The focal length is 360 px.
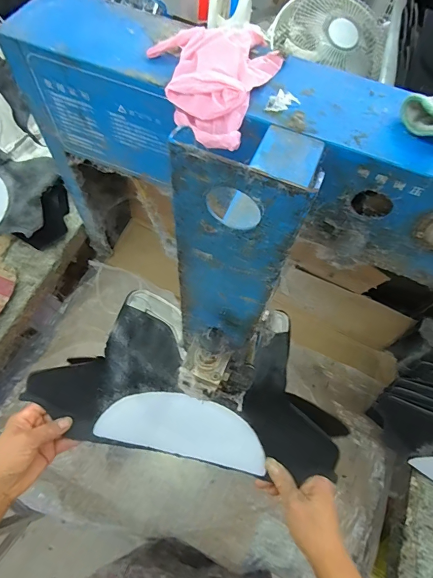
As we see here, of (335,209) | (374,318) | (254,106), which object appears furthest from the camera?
(374,318)

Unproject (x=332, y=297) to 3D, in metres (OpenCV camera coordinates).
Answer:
(0.216, 0.016, 0.671)

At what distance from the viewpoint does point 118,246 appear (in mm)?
759

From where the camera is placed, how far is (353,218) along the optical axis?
0.392 metres

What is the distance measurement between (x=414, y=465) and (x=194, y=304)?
0.507 metres

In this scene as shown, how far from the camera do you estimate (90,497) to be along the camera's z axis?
58.2 cm

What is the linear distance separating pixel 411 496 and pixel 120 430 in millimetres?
446

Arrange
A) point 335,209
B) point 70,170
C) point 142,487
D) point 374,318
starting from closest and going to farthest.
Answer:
point 335,209 → point 70,170 → point 142,487 → point 374,318

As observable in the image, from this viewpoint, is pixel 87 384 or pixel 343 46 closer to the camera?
pixel 87 384

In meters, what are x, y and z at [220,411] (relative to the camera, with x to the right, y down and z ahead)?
(0.005, 0.157, 0.463)

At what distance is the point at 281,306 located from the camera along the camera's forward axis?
728 millimetres

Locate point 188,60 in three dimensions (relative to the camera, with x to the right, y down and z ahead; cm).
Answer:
(-2.7, -21.9, 34.2)

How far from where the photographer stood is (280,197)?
0.136m

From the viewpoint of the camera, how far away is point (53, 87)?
40.4 cm

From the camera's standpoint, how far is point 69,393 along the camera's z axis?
45.5cm

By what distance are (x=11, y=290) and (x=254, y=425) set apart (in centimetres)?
46.4

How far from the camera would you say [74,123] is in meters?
0.447

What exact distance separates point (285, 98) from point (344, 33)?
1.184ft

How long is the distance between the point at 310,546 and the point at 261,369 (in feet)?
0.607

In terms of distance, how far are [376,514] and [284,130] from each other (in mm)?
610

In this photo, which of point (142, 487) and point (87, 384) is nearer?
point (87, 384)

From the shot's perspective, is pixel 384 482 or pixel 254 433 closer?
pixel 254 433

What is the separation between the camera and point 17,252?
25.78 inches
